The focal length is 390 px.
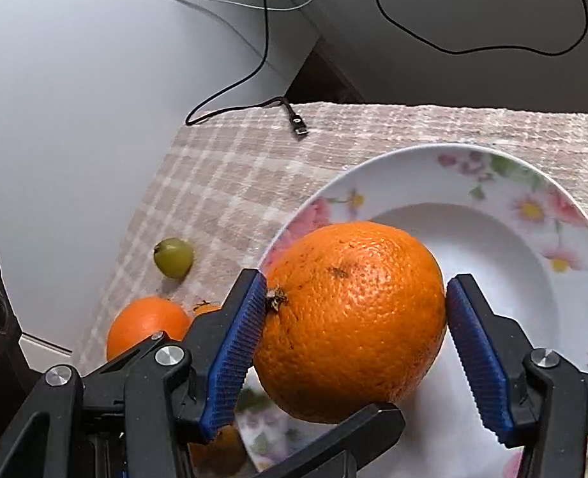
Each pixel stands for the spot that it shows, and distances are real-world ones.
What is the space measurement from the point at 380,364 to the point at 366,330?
1.1 centimetres

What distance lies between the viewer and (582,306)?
110mm

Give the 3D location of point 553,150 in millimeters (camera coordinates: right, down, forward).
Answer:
(129, -41, 163)

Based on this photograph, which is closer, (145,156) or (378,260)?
(378,260)

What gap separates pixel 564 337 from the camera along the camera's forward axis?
11.5cm

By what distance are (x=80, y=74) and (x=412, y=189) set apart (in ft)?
1.387

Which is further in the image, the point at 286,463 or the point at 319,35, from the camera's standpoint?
the point at 319,35

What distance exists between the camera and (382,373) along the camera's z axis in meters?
0.109

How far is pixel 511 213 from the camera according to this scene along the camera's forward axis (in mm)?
145

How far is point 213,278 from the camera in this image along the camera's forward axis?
0.992ft

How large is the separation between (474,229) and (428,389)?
0.074 metres

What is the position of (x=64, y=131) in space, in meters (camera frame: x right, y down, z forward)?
(-0.283, -0.116, 0.405)

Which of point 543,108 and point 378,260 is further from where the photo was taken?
point 543,108

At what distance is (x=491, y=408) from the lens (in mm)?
72

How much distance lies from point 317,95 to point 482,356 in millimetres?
675

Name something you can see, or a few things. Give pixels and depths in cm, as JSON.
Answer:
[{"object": "plate", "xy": [572, 224], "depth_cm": 11.7}, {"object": "orange", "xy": [350, 320], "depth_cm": 11.0}]

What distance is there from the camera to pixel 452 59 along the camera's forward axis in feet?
1.649

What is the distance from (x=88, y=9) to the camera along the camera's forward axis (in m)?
0.377
